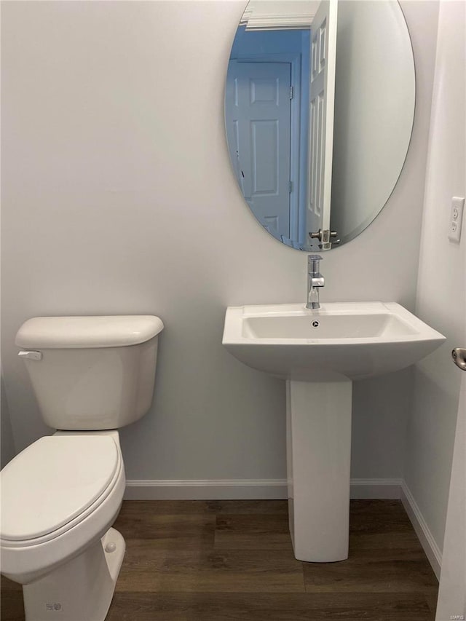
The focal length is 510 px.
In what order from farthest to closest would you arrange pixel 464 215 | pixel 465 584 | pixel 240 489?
pixel 240 489 → pixel 464 215 → pixel 465 584

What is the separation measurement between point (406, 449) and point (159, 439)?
0.93 meters

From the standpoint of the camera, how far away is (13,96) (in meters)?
1.60

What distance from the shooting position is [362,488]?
195 centimetres

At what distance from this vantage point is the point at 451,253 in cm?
147

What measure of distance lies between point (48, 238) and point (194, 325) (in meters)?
0.58

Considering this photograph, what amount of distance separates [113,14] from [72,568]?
1.62 metres

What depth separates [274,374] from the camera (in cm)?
147

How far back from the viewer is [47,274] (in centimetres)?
175

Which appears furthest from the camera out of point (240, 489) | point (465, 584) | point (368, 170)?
point (240, 489)

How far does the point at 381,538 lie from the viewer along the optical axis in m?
1.76

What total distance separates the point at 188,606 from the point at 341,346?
91cm

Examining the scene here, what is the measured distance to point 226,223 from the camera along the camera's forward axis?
66.6 inches

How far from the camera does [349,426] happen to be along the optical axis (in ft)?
5.16

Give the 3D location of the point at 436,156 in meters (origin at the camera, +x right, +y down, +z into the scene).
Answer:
(0.63, -0.48, 1.56)

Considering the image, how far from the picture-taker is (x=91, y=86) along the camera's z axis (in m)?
1.59

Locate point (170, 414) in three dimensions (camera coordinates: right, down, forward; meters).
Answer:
(-0.24, 0.39, 1.89)

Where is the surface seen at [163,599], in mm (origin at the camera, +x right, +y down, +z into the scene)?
(-211, 878, 1538)

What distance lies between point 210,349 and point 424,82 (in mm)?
1118

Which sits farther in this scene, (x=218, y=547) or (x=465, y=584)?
(x=218, y=547)

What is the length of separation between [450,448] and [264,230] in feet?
2.92

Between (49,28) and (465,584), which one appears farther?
(49,28)
